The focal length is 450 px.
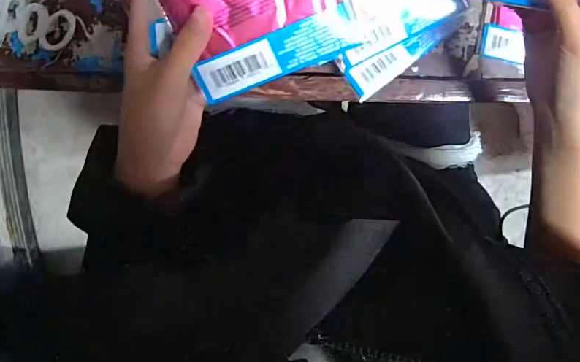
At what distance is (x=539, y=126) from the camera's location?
11.58 inches

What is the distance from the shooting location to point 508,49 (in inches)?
14.32

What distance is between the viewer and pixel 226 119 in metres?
0.532

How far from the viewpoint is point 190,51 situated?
10.55 inches

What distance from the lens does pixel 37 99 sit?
1135mm

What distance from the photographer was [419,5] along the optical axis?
325 mm
